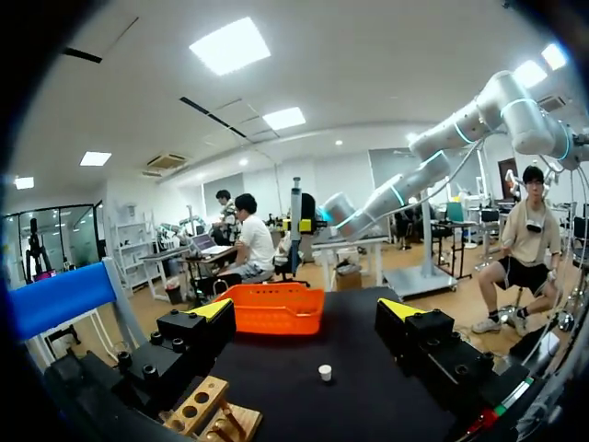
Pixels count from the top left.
<question>Range to pixel (418, 87)? Answer in feet. Format: JSON</question>
<answer>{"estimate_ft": 6.1}</answer>
<question>Say the depth of pixel (329, 154). Answer in feet. Format: JSON</question>
<answer>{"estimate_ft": 16.6}</answer>
<question>is pixel (212, 282) behind pixel (224, 88) depth-wise
Format: JSON</question>
<answer>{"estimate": false}</answer>
<question>What's the distance from my viewpoint to pixel (378, 149)? Answer in feet. Format: JSON</question>
<answer>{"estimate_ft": 16.1}</answer>
<question>Camera distance of pixel (296, 197)? Answer in feet. Format: JSON</question>
<answer>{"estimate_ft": 1.4}</answer>
